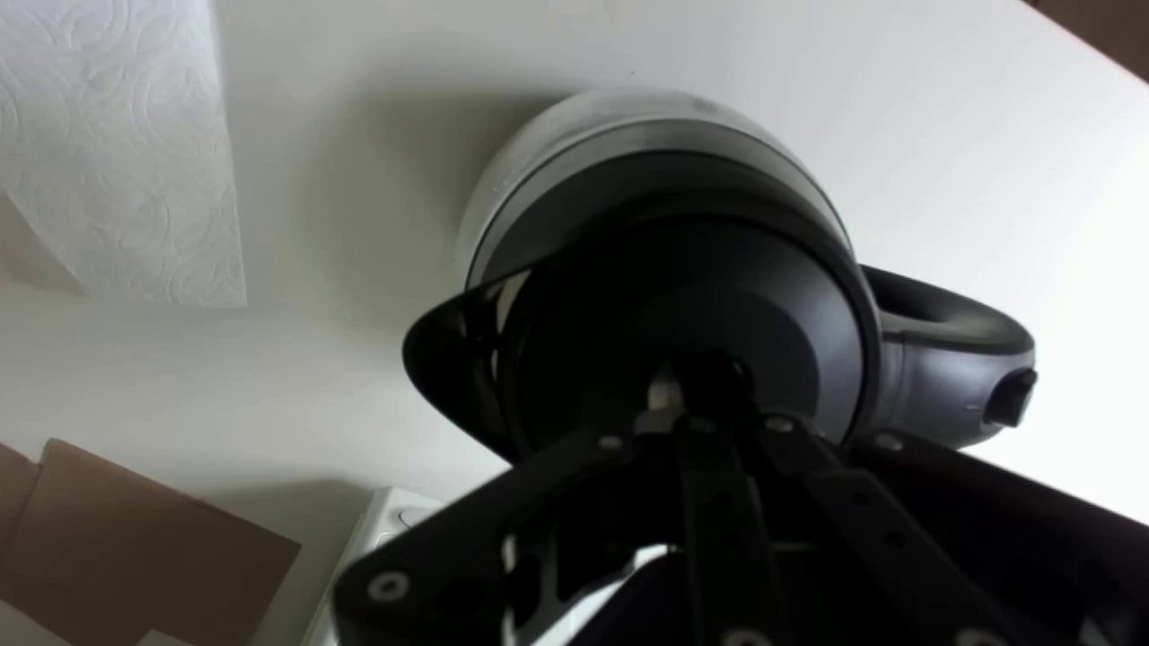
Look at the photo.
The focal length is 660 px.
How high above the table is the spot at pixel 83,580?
roughly 0.0 cm
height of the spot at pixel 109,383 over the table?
roughly 0.0 cm
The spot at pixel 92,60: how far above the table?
roughly 1.9 cm
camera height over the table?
roughly 37.8 cm
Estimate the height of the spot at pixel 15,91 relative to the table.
roughly 2.8 cm
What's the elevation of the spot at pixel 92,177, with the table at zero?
roughly 1.6 cm
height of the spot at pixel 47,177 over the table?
roughly 2.0 cm
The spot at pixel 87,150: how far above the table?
roughly 1.8 cm
